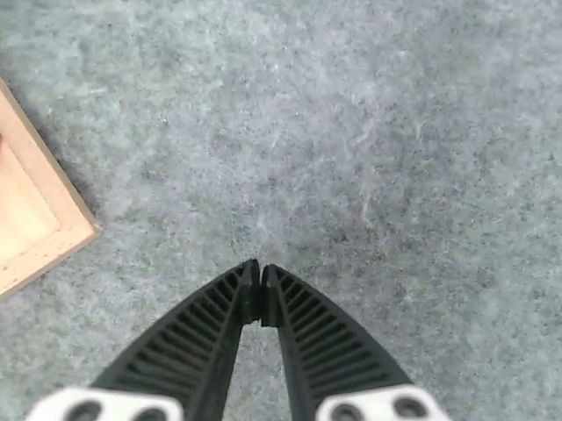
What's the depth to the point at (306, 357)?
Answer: approximately 3.6 inches
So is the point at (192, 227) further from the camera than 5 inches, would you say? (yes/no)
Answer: yes
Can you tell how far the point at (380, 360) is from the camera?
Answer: approximately 3.5 inches
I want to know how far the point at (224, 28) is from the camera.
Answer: approximately 7.0 inches
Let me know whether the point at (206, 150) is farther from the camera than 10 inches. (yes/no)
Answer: no
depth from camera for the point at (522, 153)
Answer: approximately 7.1 inches
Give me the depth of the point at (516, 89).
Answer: approximately 7.2 inches
